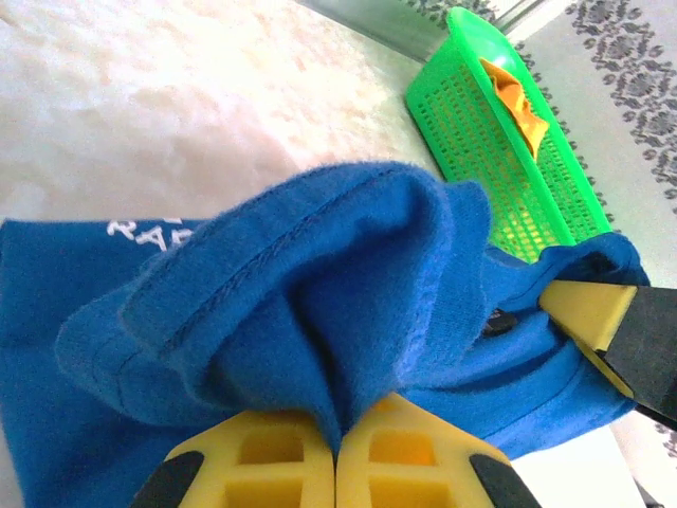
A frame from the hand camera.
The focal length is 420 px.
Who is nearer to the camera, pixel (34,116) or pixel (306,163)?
pixel (34,116)
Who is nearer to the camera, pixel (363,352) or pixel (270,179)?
pixel (363,352)
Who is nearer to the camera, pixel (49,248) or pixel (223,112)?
pixel (49,248)
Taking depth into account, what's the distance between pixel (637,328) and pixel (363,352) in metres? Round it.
0.18 metres
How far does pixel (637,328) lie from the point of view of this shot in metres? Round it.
0.18 metres
